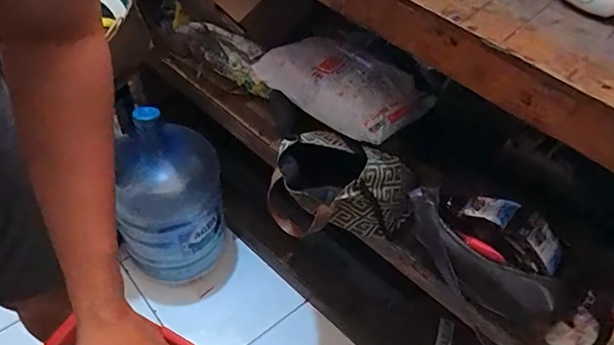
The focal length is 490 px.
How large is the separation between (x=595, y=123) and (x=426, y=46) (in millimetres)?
197

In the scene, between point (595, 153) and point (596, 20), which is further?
point (596, 20)

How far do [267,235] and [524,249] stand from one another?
0.757 m

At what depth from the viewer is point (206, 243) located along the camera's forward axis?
4.020ft

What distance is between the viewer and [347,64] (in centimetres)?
89.0

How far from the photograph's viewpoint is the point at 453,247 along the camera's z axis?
70.9cm

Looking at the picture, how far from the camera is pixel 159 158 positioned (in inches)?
42.57

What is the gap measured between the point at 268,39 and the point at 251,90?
0.143 meters

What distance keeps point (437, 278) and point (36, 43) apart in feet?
2.235

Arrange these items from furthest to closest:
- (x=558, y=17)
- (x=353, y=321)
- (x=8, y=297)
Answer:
1. (x=353, y=321)
2. (x=8, y=297)
3. (x=558, y=17)

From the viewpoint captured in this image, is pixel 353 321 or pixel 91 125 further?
pixel 353 321

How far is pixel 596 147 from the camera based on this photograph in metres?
0.486

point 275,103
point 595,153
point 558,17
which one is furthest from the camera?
point 275,103

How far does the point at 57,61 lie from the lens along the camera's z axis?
0.368 m

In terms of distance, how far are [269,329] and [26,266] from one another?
2.128 ft

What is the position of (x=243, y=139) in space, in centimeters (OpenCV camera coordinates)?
(-13.5, -7.0, 103.4)

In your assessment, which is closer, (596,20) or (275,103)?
(596,20)

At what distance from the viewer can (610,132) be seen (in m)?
0.465

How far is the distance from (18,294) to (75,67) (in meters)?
0.475

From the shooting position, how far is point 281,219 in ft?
2.680

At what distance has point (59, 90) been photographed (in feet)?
1.227

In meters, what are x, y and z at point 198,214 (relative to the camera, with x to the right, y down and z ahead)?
(-0.256, 0.099, 1.141)

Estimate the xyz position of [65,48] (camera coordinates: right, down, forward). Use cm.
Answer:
(-18.2, -9.3, 36.8)
